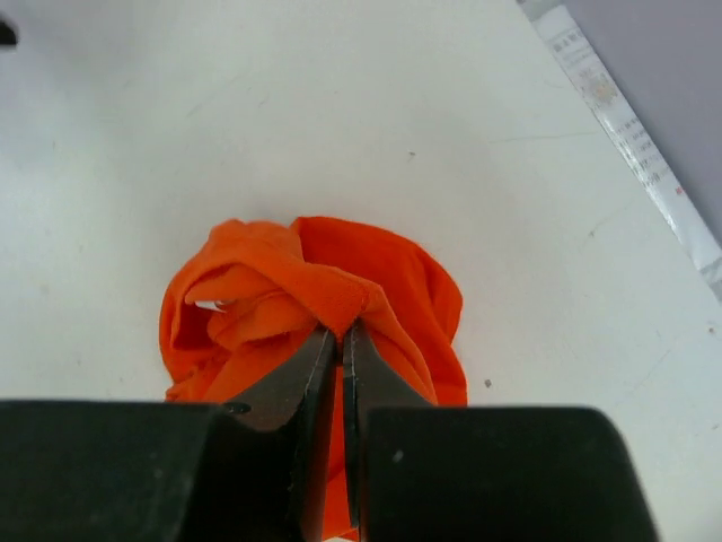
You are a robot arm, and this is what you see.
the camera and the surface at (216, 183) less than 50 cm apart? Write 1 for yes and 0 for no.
1

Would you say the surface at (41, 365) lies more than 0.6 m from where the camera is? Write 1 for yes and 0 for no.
0

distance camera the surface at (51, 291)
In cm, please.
The surface at (51, 291) sits about 36.5 cm away.

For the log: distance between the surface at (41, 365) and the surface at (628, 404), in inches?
Close to 19.2 in.

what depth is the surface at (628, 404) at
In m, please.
Approximately 0.367 m.

